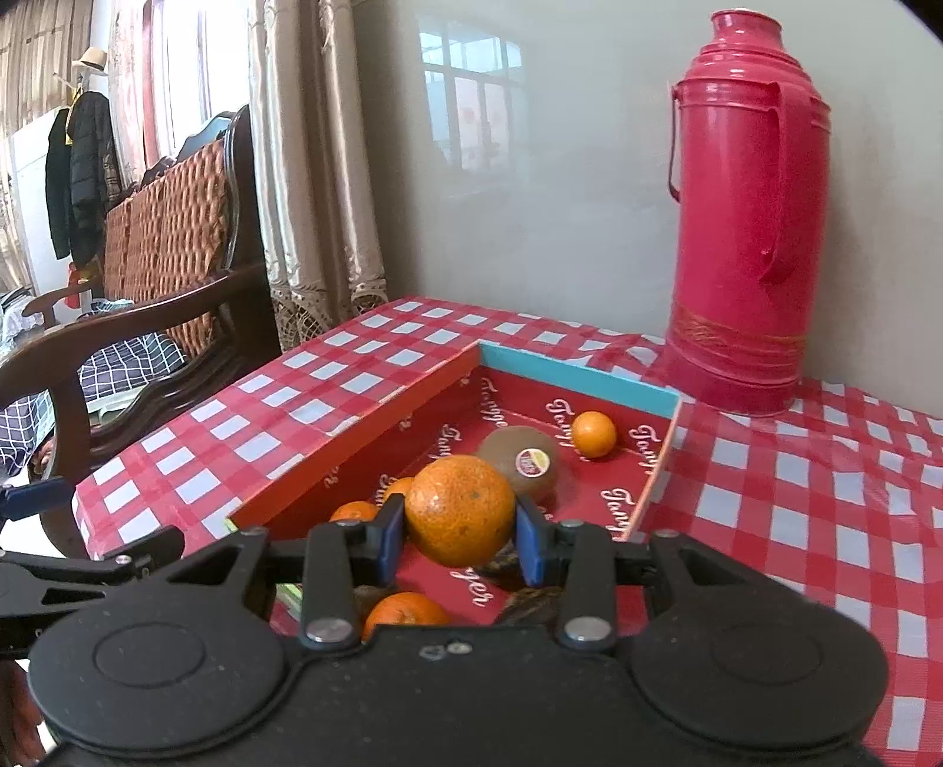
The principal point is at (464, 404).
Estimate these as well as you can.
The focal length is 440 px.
Estimate the offset from the camera to the kiwi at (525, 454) in centimetres, expressed along x forward, y left, z up. -> (25.2, -3.7, -3.1)
